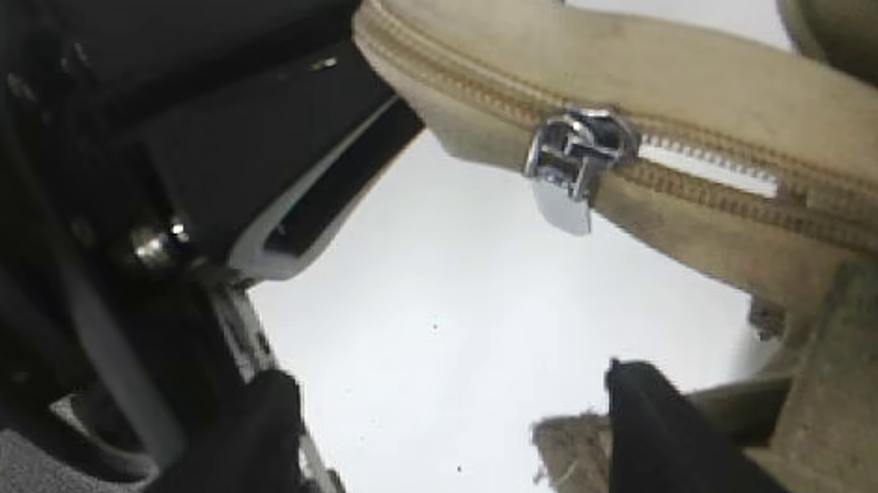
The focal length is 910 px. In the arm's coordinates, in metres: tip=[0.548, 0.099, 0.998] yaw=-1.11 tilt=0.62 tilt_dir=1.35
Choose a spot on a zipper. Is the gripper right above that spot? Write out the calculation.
Zipper: pixel (682, 172)
Where the gripper would land: (766, 286)
Error right in the image ≈ 0.024 m, ignoring height (the point only appears left of the landing spot because of the viewpoint)
Error up in the image ≈ 0.036 m
Image right, in the arm's axes = (cos(yaw), sin(yaw)) = (cos(-1.11), sin(-1.11)) = (0.445, -0.896)
Image up, in the arm's axes = (-sin(yaw), cos(yaw)) = (0.896, 0.445)
Move = error right · image right + error up · image up = 0.024 · (0.445, -0.896) + 0.036 · (0.896, 0.445) = (0.043, -0.005) m
Goal = tip + move = (0.548, 0.099) + (0.043, -0.005) = (0.591, 0.094) m
Distance to move = √(0.043² + (-0.005)²) = 0.043 m
Lined up (within 0.02 m)? 0.043 ≥ 0.02, so no
